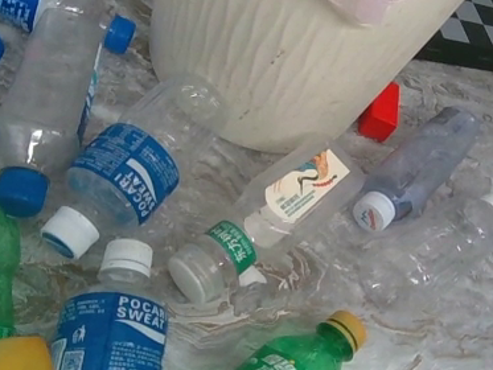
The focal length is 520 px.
In top-left-origin pixel coordinates, would checking whether the y of the small red block @ (378, 122) exceeds the y of the yellow cap @ (349, 324) return true?
No
Relative to the gripper in the camera image, which side does the small red block @ (378, 122) leave unoccupied, right or left?
Left
Reading the picture as a north-up map, is the small red block @ (378, 122) further north than the yellow cap @ (349, 324)?
Yes
